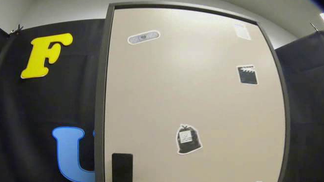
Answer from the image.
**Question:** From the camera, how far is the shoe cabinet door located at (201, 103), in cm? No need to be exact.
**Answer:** 28 centimetres.

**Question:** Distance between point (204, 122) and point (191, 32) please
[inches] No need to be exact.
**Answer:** 9 inches.

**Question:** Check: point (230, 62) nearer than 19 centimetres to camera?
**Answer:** No.

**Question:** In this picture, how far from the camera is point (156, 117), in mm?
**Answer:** 263 millimetres.

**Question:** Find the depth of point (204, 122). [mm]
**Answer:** 267 millimetres.

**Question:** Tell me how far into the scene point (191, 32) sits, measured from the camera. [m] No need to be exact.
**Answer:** 0.33 metres.

